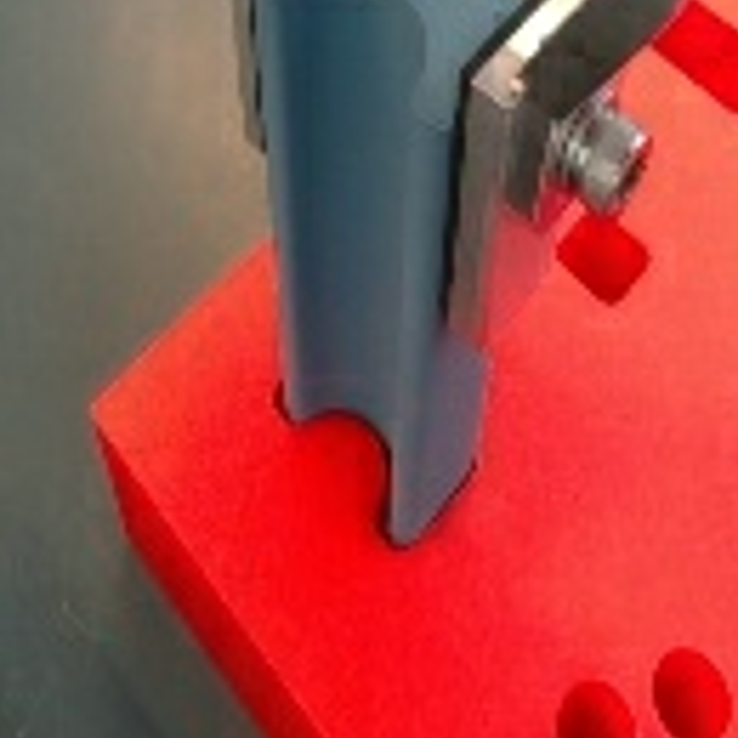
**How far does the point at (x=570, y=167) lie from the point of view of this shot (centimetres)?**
11.4cm.

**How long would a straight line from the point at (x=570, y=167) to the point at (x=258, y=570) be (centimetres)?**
9.5cm.

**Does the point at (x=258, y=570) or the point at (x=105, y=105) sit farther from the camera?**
The point at (x=105, y=105).

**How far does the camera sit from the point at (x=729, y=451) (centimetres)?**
19.6cm.

